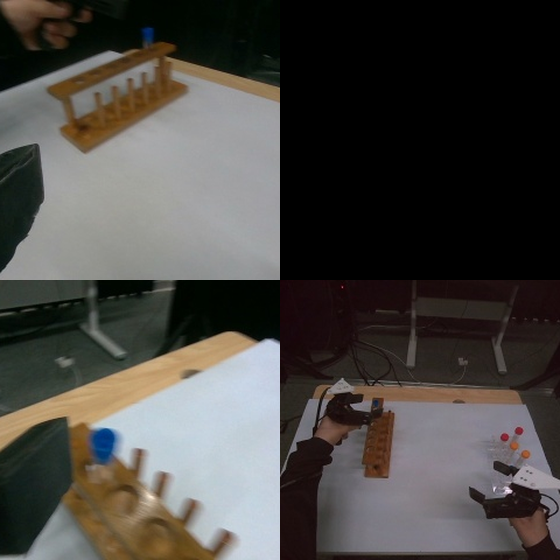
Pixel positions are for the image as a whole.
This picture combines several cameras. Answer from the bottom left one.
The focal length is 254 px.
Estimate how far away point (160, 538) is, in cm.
14.5
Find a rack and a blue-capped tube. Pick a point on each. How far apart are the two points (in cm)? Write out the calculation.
Rack: pixel (147, 524), depth: about 15.0 cm
Blue-capped tube: pixel (103, 446), depth: about 14.4 cm
Difference in the image plane: about 5.3 cm
Depth difference = 15.0 - 14.4 = 0.6 cm
Distance = sqrt(difference in the image plane^2 + depth difference^2) = sqrt(5.3^2 + 0.6^2) = 5.3 cm
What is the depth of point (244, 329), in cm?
130.4
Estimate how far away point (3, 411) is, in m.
1.161
